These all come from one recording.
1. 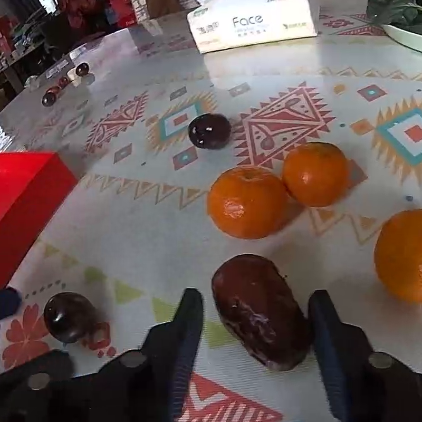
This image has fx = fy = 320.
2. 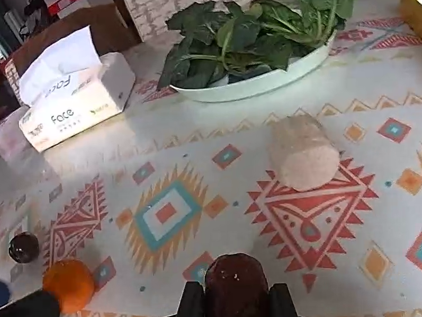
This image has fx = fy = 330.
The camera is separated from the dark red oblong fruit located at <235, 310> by 110 mm.
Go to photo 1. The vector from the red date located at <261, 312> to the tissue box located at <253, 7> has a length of 314 mm.
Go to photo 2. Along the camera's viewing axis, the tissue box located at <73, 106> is 329 mm out.
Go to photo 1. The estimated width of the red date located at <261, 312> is 27 mm.
